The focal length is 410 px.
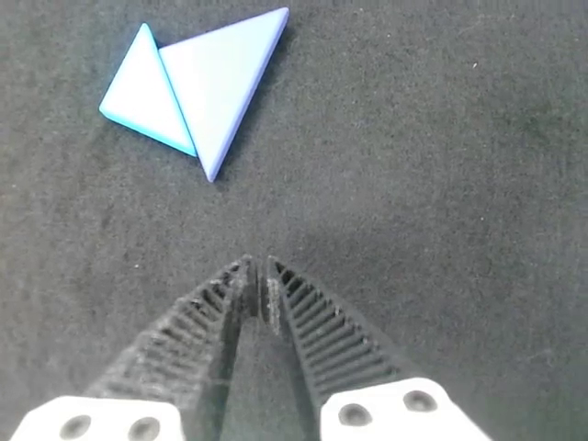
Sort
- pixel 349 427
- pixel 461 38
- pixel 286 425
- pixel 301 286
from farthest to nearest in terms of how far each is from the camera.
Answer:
pixel 461 38 > pixel 286 425 > pixel 301 286 > pixel 349 427

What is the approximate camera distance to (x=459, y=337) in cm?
15.4

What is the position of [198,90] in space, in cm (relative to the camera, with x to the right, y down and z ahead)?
(-3.6, -4.5, 14.4)

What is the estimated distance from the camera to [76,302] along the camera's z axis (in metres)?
0.142

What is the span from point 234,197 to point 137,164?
1.43 inches

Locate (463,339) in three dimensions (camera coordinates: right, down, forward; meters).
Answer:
(0.059, 0.044, 0.154)

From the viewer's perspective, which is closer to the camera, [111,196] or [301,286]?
[301,286]

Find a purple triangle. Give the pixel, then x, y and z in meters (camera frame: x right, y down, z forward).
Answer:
[225, 77], at (-0.027, -0.050, 0.145)

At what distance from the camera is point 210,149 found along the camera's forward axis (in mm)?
143

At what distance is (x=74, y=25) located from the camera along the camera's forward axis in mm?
151

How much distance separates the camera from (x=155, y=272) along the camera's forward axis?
0.145 meters

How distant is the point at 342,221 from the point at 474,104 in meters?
0.071

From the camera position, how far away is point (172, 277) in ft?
0.478

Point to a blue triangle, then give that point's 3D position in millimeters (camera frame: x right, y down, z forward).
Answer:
(143, 92), at (-55, -44, 142)

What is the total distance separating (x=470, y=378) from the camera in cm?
15.3

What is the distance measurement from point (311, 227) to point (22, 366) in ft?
0.355

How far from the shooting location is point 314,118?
0.157m

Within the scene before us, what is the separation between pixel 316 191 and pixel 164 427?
3.91 inches

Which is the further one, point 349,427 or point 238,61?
point 238,61
